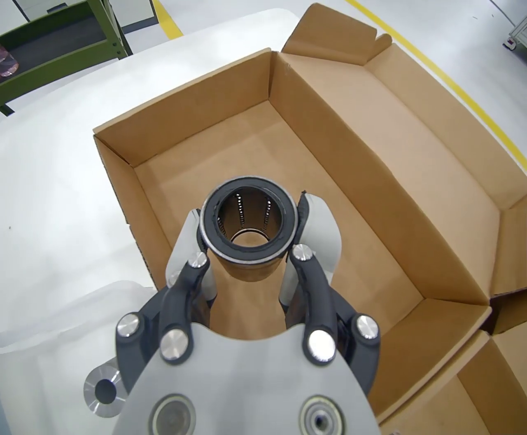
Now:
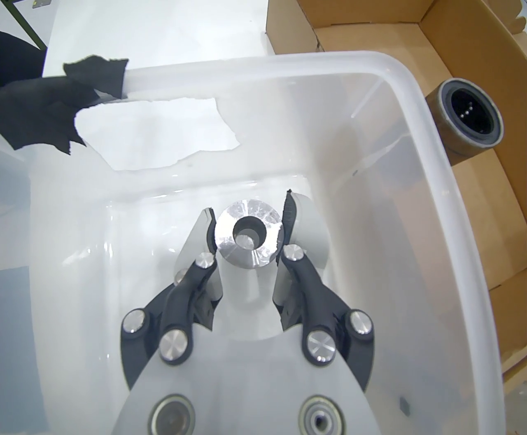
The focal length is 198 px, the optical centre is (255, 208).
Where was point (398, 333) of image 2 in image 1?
out of view
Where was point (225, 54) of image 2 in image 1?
[100, 198]
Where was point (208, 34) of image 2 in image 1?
[85, 181]
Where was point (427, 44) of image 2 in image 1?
[277, 119]
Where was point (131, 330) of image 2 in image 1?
on the gripper
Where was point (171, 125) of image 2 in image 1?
[68, 279]
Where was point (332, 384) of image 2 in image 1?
on the gripper
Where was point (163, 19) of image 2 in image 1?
[48, 177]
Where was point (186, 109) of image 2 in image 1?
[77, 261]
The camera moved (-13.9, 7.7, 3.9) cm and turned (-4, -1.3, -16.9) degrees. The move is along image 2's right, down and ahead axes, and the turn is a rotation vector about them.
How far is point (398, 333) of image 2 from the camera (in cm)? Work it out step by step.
Same point in image 1: out of view, so can't triangulate
Depth ≈ 9.1 cm
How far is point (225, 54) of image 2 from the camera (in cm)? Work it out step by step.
Same point in image 1: (100, 198)
Lens distortion: small
With the camera's turn undone = (100, 198) rotated by (4, 1.3, 16.9) degrees = (117, 141)
Shift in x = 117 - 225 = -108 px
Pixels from centre = 117 - 255 = -138 px
Depth = (focal length · move right - pixels from centre · move ahead) / shift = (198 · (-13.9) - (-138) · 3.9) / (-108) = (-2752.2 - (-538.2)) / (-108) = -2214 / (-108) = 20.5 cm
